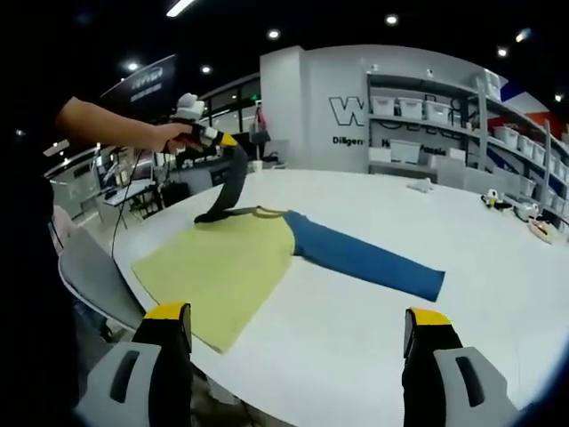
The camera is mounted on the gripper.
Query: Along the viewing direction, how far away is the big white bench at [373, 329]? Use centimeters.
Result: The depth is 21.0 centimeters.
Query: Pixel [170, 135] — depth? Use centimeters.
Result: 33.4 centimeters from the camera.
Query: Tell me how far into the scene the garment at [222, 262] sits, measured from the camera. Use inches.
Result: About 14.4 inches.
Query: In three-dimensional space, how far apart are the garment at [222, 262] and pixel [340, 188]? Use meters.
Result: 0.618 meters or so.
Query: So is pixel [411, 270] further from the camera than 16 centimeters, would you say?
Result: Yep
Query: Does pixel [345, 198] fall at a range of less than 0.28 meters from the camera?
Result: Nope
